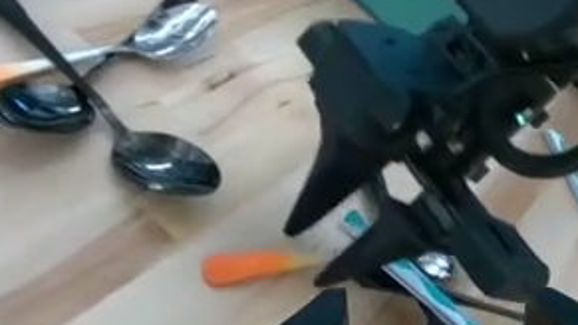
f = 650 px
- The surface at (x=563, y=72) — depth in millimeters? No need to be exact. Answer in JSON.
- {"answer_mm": 267}
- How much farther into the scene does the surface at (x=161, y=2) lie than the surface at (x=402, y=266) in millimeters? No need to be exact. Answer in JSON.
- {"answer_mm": 107}
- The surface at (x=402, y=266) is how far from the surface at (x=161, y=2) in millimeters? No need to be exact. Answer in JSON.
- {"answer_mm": 247}
